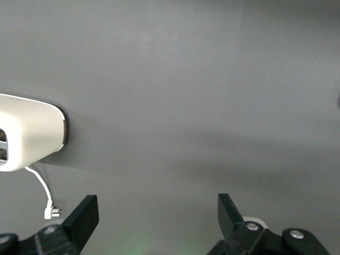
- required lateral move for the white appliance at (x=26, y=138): left
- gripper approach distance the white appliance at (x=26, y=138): 26.5 cm
